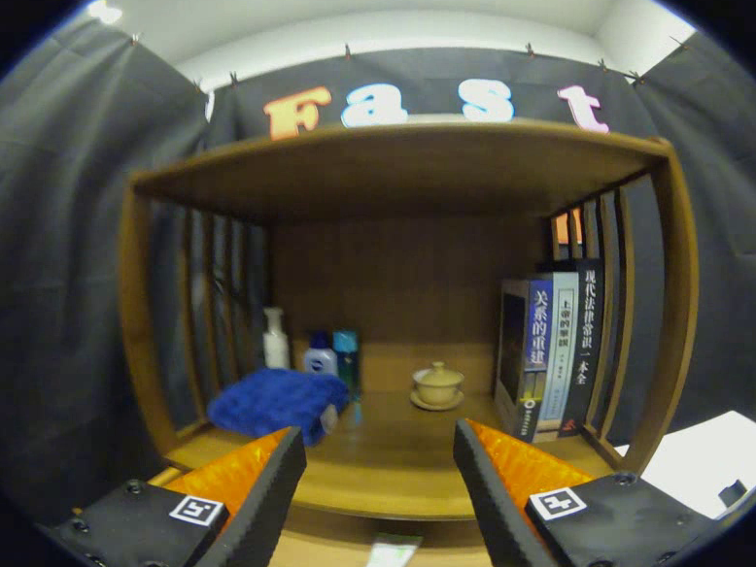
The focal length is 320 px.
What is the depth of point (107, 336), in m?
0.690
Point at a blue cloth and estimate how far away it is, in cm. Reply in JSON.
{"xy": [277, 403], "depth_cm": 42.3}
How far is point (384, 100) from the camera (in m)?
0.907
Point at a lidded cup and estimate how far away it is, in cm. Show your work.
Location: (439, 385)
Endpoints: (414, 385), (463, 387)
Size in the image = √((463 - 414)² + (387 - 385)²) = 49 px
Physical size ≈ 8.2 cm
Distance = focal length · physical size / size in the image = 320 · 8.2 / 49 = 53.6 cm
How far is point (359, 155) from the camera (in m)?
0.293
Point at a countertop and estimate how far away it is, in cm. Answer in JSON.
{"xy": [392, 468], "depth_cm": 33.9}
